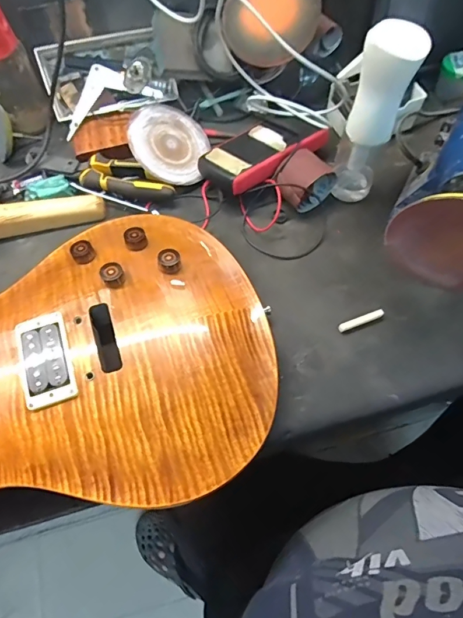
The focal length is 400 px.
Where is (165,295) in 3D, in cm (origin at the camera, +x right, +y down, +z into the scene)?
(-7.0, -1.4, 42.9)

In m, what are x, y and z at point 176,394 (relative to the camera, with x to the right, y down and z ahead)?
(-0.052, 0.081, 0.379)

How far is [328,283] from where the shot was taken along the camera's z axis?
49.1 centimetres

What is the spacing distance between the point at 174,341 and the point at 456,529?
28.4 centimetres

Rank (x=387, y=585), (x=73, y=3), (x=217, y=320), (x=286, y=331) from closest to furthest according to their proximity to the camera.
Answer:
(x=387, y=585)
(x=217, y=320)
(x=286, y=331)
(x=73, y=3)

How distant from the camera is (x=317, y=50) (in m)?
0.59

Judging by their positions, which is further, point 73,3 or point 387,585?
point 73,3

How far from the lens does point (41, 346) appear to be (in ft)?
1.28

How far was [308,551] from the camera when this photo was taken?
1.194 feet

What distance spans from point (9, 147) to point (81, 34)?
0.19 m

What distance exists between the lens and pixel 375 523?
35.6 cm

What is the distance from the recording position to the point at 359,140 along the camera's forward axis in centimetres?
47.2

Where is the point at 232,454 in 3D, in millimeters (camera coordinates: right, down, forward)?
(1, 133, 364)

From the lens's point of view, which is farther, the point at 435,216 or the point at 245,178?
the point at 245,178

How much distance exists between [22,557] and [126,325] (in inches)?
35.09

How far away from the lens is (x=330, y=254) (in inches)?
19.93

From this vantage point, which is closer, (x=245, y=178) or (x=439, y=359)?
(x=439, y=359)

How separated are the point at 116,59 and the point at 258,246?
36.0 cm

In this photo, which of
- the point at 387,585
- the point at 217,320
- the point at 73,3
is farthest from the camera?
the point at 73,3

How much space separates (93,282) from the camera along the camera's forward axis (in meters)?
0.43

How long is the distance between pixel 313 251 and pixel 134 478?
33.2 cm

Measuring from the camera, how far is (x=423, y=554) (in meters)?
0.28

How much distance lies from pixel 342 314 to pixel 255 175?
201 mm
